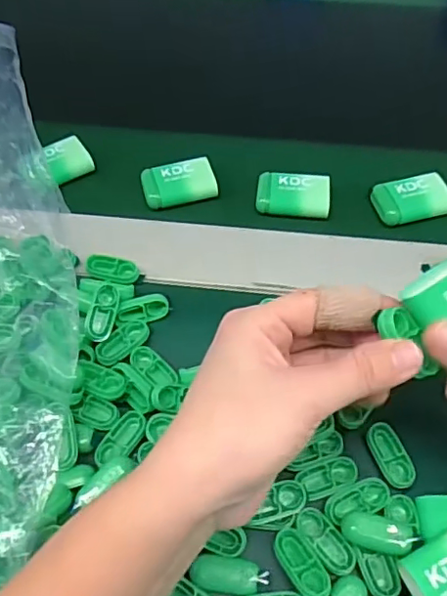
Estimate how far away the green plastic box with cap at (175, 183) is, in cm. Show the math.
Edge pixels: (142, 191), (215, 175)
True size ~ 5.4 cm
Size in pixels = sqrt((215 - 142)**2 + (191 - 175)**2) = 75 px
Focal length ~ 550 px
Depth = focal length * true size / size in pixels = 550 * 5.4 / 75 = 39.6 cm
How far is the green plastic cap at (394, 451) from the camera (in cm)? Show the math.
Edge pixels: (373, 424), (407, 489)
True size ~ 3.9 cm
Size in pixels = sqrt((407 - 373)**2 + (489 - 424)**2) = 73 px
Depth = focal length * true size / size in pixels = 550 * 3.9 / 73 = 29.4 cm
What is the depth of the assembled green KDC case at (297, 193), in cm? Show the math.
Edge pixels: (256, 193), (330, 197)
True size ~ 5.3 cm
Size in pixels = sqrt((330 - 256)**2 + (197 - 193)**2) = 74 px
Depth = focal length * true size / size in pixels = 550 * 5.3 / 74 = 39.4 cm
